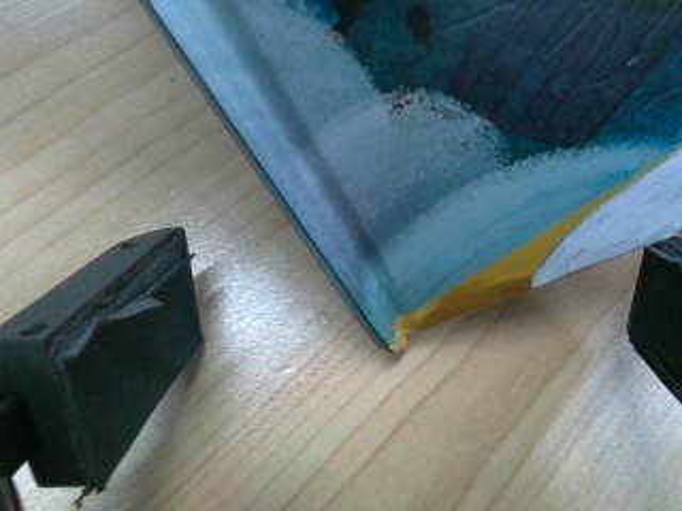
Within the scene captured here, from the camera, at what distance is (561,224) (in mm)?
85

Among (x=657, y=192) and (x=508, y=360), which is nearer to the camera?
(x=657, y=192)

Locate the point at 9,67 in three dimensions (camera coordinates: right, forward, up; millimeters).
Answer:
(-79, 117, 45)

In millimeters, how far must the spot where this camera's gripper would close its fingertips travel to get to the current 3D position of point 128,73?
89

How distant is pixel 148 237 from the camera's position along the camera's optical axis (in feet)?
0.269

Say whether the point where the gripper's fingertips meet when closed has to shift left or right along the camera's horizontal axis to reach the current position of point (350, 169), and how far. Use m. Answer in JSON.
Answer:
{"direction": "left", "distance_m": 0.019}

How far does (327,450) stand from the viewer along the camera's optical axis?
0.090 metres

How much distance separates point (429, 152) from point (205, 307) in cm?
5.5

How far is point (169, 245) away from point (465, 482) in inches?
2.79

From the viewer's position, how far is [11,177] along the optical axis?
10.7 cm

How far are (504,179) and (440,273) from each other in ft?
0.069

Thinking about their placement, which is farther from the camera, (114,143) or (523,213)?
(114,143)

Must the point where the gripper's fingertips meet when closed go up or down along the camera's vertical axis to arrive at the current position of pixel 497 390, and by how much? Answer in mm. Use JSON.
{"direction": "down", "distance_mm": 22}

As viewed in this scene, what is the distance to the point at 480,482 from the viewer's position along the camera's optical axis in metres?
0.088

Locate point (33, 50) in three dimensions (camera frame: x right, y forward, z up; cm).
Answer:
(-7.5, 11.9, 5.0)

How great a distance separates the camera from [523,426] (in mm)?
92

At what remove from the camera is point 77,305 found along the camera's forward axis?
6.4cm

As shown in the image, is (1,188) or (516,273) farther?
(1,188)

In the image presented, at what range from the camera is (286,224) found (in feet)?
0.346

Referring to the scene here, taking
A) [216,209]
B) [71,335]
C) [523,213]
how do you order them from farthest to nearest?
1. [216,209]
2. [523,213]
3. [71,335]

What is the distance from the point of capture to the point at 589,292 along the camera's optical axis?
0.335ft

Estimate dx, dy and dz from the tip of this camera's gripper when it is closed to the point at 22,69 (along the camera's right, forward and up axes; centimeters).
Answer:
(-9.7, 0.6, 5.1)

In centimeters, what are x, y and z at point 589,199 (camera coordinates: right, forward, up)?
(4.6, 8.1, 1.0)

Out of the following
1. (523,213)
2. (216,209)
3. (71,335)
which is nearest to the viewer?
(71,335)

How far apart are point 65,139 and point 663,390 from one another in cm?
14.6

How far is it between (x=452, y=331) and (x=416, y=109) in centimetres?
4.7

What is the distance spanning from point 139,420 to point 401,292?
0.049m
